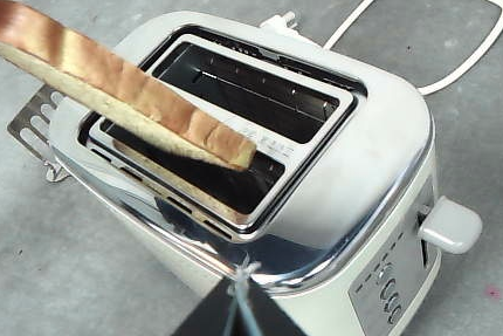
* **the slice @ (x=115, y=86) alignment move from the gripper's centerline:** 2.2 in to the left, then 1.2 in up
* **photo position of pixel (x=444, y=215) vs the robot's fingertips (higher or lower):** higher
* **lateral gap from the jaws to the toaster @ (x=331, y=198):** 1.7 in to the right
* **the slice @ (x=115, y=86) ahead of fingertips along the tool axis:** 4.3 in
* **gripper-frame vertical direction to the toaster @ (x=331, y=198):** down
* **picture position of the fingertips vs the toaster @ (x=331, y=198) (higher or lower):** lower
